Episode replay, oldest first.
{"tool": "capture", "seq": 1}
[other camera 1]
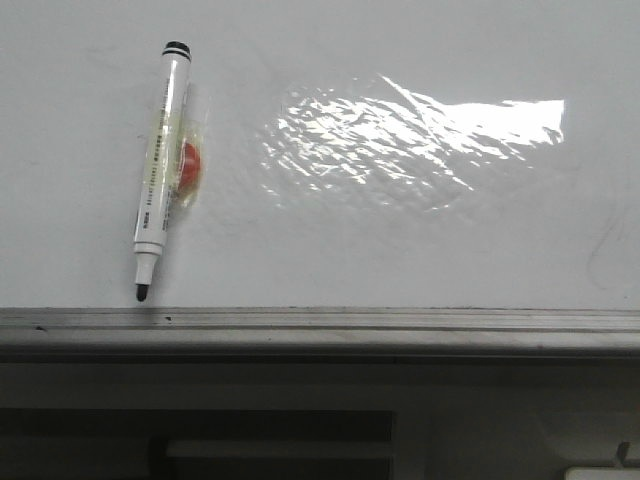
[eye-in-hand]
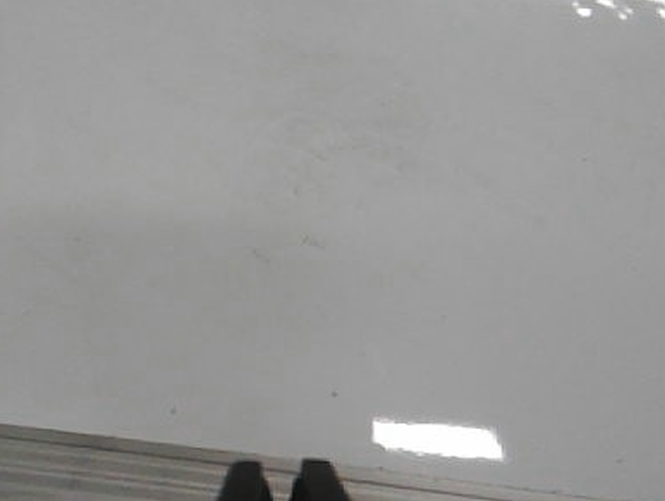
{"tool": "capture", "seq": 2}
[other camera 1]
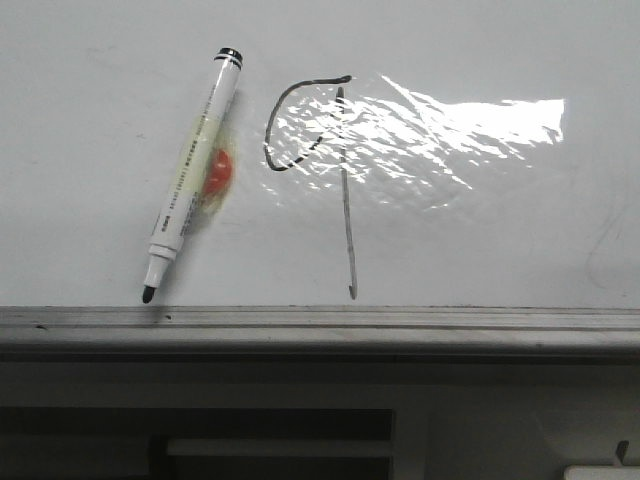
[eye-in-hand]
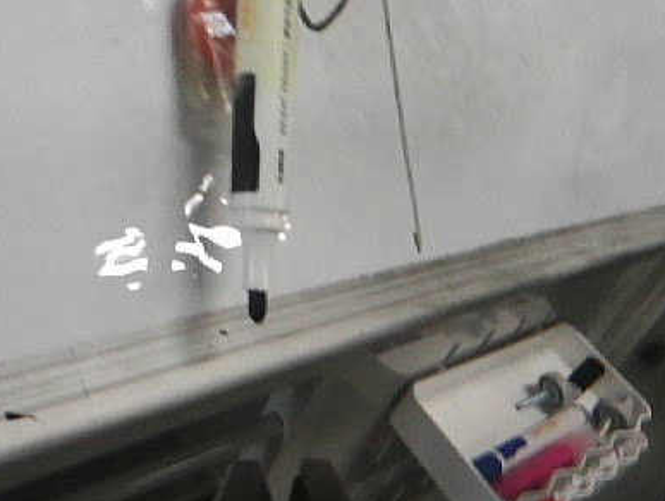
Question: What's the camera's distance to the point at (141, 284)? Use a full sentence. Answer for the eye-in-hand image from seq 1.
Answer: In camera coordinates, the point at (141, 284) has a depth of 0.185 metres.

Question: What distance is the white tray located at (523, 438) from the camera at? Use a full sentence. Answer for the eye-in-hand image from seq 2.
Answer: The distance between the lens and the white tray located at (523, 438) is 0.535 metres.

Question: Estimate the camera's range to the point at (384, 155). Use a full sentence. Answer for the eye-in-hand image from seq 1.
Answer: Seen from the camera, the point at (384, 155) lies at a depth of 0.189 metres.

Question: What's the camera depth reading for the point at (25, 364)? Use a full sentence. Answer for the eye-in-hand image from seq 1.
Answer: The point at (25, 364) sits 0.182 metres from the camera.

